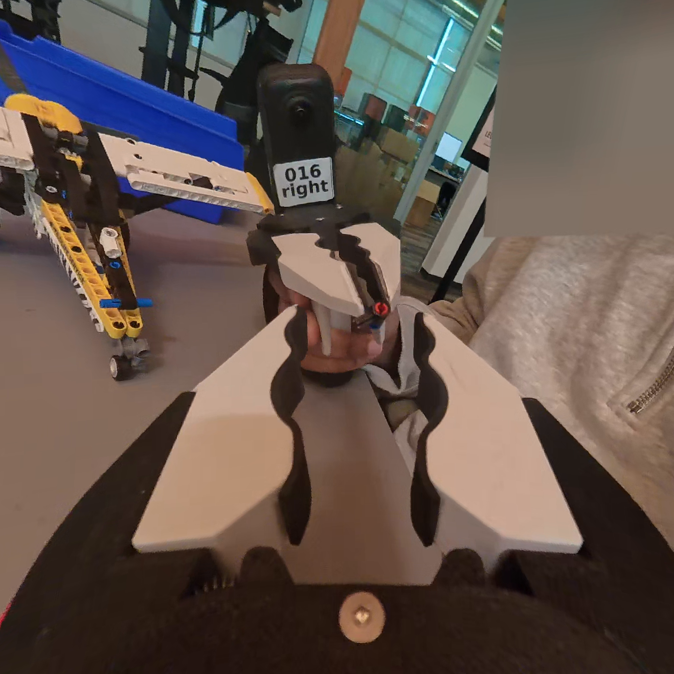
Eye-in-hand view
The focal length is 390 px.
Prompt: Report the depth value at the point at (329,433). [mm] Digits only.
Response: 260

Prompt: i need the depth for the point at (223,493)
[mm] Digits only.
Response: 71

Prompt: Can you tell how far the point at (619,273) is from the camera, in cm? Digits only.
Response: 23.9

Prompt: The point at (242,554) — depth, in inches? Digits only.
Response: 2.5

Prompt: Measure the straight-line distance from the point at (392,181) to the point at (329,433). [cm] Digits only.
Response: 488.1

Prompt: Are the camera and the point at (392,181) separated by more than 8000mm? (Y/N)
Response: N.

